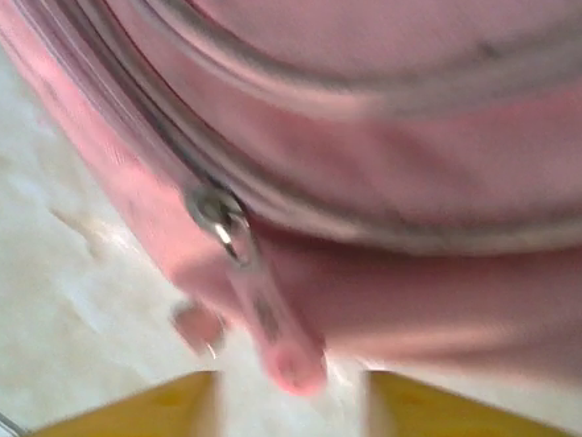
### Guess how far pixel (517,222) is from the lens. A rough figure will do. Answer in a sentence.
Pixel (517,222) has a depth from the camera of 15cm.

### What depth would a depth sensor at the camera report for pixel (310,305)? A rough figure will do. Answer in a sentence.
The range from the camera to pixel (310,305) is 16cm.

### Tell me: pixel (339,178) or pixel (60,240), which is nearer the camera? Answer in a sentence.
Depth-wise, of pixel (339,178) and pixel (60,240), the nearer is pixel (339,178).

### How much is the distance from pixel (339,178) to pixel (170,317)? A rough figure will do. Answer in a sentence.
The estimated distance from pixel (170,317) to pixel (339,178) is 8cm.

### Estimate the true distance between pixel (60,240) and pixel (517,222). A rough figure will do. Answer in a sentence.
Pixel (517,222) lies at a distance from pixel (60,240) of about 16cm.

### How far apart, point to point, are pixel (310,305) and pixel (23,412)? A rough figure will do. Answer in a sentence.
Pixel (23,412) lies at a distance from pixel (310,305) of about 13cm.

